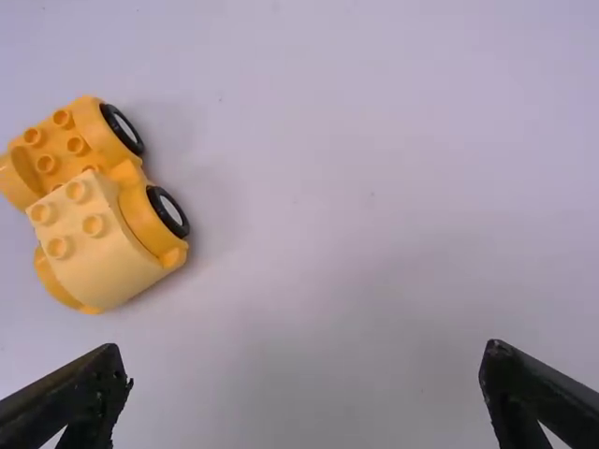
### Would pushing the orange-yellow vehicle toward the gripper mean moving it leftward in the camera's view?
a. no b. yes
a.

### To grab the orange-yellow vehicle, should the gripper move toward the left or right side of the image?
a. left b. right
a.

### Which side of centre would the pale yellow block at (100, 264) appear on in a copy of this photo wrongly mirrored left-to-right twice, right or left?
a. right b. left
b.

